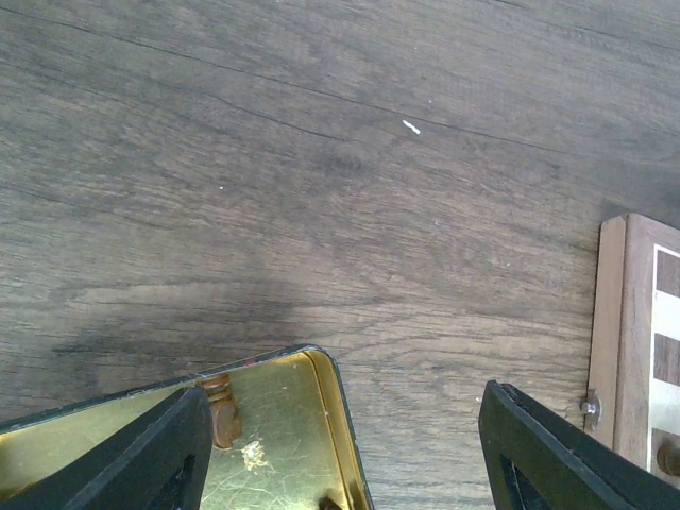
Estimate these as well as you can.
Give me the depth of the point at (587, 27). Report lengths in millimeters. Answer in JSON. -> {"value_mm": 377}
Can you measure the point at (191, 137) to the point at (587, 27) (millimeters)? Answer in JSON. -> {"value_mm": 367}
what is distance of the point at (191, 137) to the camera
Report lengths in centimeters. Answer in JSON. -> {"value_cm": 25.4}
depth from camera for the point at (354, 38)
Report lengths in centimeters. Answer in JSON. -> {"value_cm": 30.5}
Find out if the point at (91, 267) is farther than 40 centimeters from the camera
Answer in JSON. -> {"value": false}
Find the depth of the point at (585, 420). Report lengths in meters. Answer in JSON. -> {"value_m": 0.275}
